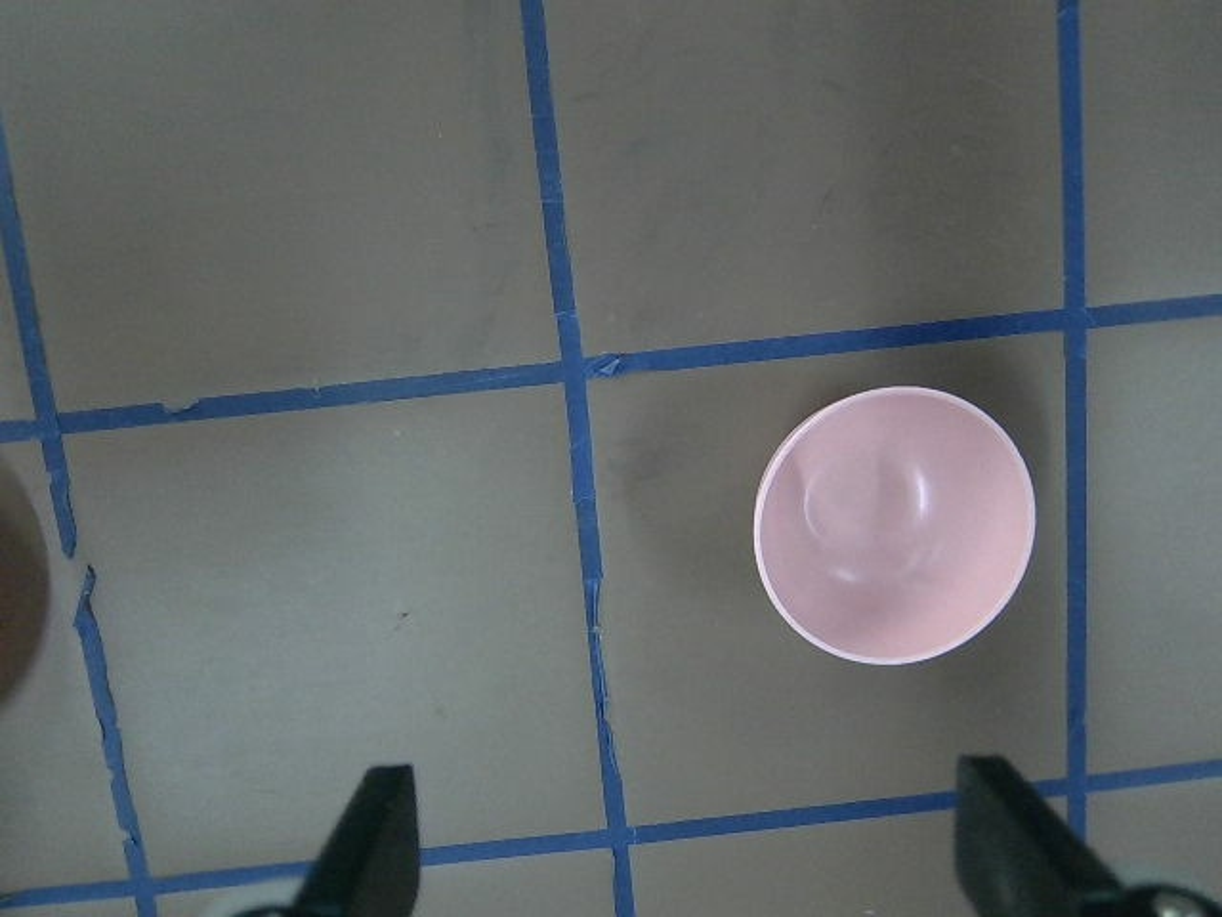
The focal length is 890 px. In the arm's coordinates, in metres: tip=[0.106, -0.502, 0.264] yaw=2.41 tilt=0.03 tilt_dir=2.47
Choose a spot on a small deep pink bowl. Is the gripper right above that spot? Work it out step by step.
Small deep pink bowl: pixel (898, 501)
Spot straight below the gripper: (626, 527)
Error right in the picture: about 0.130 m
Error up in the picture: about 0.009 m
Picture right, in the arm's axes = (cos(yaw), sin(yaw)) = (cos(2.41), sin(2.41)) = (-0.744, 0.668)
Picture up, in the arm's axes = (-sin(yaw), cos(yaw)) = (-0.668, -0.744)
Move = error right * picture right + error up * picture up = 0.130 * (-0.744, 0.668) + 0.009 * (-0.668, -0.744) = (-0.103, 0.080) m
Goal = tip + move = (0.106, -0.502) + (-0.103, 0.080) = (0.003, -0.422) m
Length of the move = sqrt((-0.103)^2 + 0.080^2) = 0.130 m
Lined up (within 0.02 m)? 0.130 >= 0.02, so no
